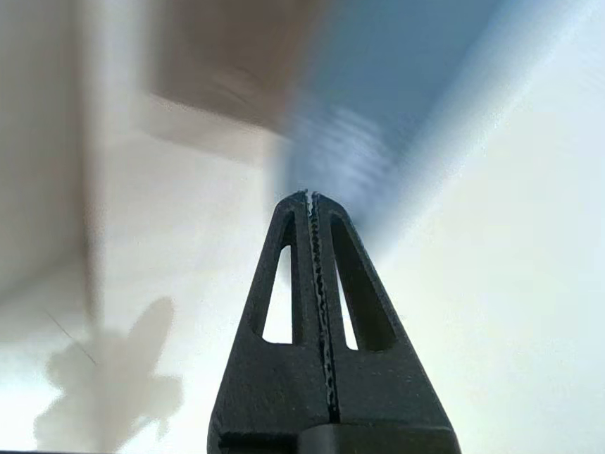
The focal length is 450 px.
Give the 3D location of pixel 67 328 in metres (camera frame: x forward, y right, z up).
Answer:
(0.919, -0.498, -0.214)

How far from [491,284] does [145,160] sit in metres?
0.220

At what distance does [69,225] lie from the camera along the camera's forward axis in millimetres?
945

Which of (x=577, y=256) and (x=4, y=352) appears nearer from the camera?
(x=577, y=256)

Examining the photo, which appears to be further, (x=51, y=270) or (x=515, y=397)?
(x=51, y=270)

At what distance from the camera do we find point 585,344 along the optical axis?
1.054 feet

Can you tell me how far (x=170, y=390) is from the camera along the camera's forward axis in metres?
0.491

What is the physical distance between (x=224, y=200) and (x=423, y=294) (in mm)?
143

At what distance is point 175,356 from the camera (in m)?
0.428

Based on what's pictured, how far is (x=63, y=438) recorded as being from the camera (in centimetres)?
79.8

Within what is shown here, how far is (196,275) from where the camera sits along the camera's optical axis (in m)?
0.321

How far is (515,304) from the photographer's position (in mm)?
299

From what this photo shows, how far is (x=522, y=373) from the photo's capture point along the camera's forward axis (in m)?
0.358

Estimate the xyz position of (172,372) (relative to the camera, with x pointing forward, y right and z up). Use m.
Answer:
(0.457, -0.134, -0.150)

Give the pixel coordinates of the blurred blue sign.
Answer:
(383,82)

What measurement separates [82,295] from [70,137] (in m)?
0.360

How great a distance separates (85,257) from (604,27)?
1.045 m

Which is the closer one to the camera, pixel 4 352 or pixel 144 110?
pixel 144 110
